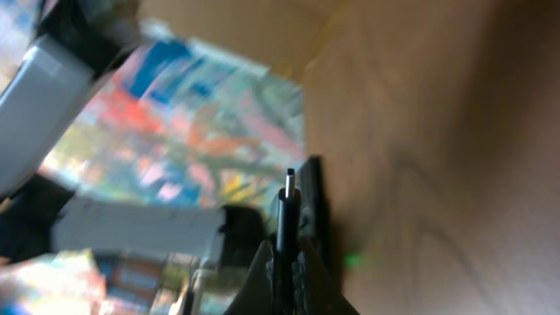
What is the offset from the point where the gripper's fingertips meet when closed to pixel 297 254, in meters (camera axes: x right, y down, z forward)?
(0.006, -0.005, -0.007)

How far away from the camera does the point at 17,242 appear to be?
0.300 meters

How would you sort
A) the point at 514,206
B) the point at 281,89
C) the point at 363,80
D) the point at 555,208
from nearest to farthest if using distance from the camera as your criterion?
the point at 555,208 < the point at 514,206 < the point at 363,80 < the point at 281,89

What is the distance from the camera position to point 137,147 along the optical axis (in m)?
1.091

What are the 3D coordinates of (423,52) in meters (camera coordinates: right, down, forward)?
(0.187, -0.134, 0.362)

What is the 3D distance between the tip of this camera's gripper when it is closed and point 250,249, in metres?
0.296

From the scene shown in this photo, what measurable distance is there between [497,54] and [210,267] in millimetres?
385

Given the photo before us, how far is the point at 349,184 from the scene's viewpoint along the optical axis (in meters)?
0.435

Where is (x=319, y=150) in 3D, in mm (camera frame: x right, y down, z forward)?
(85, -12, 573)

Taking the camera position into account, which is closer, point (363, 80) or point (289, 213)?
point (289, 213)

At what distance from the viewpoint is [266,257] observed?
78 millimetres

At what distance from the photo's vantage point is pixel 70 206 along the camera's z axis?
0.334 m

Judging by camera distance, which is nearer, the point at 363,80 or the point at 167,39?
the point at 363,80

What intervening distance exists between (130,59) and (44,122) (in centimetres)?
65.5

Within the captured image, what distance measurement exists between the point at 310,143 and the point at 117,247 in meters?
0.416

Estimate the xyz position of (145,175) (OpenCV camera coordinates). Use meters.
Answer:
(-0.565, 0.083, 1.216)

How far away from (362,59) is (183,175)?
929 mm

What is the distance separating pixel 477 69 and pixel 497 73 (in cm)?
2.5

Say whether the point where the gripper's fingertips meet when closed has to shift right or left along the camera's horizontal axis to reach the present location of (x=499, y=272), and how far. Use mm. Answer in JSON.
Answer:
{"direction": "right", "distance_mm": 167}

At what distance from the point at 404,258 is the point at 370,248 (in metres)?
0.057

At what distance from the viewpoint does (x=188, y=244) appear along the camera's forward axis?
35.6 cm

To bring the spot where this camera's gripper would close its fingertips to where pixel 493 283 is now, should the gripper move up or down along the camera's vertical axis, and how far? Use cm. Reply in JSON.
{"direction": "down", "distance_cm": 6.1}

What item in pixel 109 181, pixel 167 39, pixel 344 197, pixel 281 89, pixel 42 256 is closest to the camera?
pixel 42 256

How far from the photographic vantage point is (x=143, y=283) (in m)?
1.725

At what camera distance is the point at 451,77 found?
1.004 ft

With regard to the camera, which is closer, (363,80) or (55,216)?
(55,216)

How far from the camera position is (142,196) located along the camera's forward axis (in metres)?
1.325
